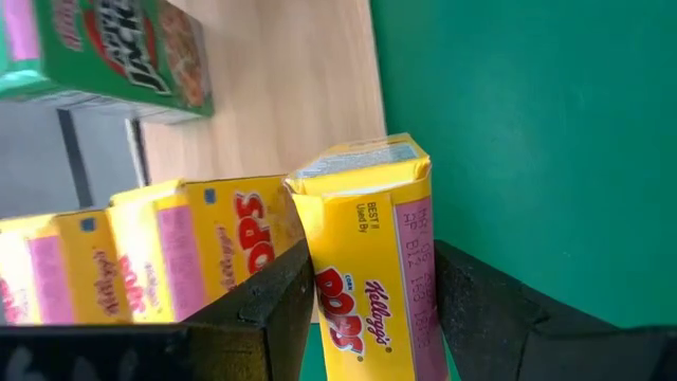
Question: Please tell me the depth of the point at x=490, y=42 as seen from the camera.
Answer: 25 cm.

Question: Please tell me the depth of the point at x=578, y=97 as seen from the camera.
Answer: 24 cm.

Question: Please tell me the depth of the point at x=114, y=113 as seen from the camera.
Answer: 21 cm.

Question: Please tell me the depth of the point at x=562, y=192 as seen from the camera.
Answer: 25 cm.

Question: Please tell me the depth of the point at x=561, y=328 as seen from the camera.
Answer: 6 cm.

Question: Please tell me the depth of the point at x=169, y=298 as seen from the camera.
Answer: 13 cm.

